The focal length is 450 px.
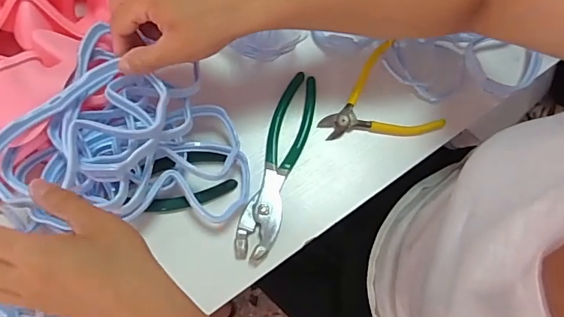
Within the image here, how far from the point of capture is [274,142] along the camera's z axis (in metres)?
0.468

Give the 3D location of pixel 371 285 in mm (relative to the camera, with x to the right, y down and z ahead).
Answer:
(106, 150, 530)

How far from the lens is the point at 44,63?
0.377 meters

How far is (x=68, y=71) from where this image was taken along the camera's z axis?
38.3cm

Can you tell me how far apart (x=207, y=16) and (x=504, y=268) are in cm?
26.4

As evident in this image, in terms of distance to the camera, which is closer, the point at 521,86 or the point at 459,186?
the point at 459,186

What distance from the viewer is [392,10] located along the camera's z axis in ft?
1.152

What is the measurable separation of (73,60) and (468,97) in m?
0.397

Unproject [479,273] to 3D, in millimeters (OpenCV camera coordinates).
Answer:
(124, 73, 282)

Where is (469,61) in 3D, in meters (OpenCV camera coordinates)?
(0.204, -0.106, 0.491)

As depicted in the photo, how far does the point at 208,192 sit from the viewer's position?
45.0cm

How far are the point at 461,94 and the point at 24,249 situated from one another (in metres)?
0.430

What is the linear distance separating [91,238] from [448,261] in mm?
245

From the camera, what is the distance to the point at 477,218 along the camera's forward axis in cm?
30.5

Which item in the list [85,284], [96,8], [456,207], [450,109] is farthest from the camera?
[450,109]

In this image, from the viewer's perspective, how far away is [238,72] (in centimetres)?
49.1

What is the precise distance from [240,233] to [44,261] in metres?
0.204

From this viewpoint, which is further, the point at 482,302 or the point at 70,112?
the point at 70,112

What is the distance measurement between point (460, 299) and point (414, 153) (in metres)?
0.216

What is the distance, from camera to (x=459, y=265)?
304mm

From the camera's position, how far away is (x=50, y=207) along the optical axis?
0.291 meters

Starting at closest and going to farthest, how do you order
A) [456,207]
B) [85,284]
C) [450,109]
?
1. [85,284]
2. [456,207]
3. [450,109]

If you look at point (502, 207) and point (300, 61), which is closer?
point (502, 207)
